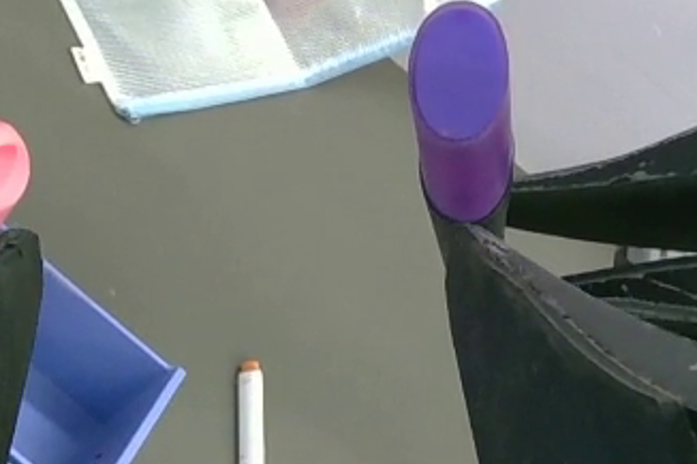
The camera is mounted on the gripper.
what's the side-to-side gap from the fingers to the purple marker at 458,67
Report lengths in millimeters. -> Right 34 millimeters
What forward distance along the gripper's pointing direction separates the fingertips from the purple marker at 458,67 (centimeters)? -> 1.1 centimeters
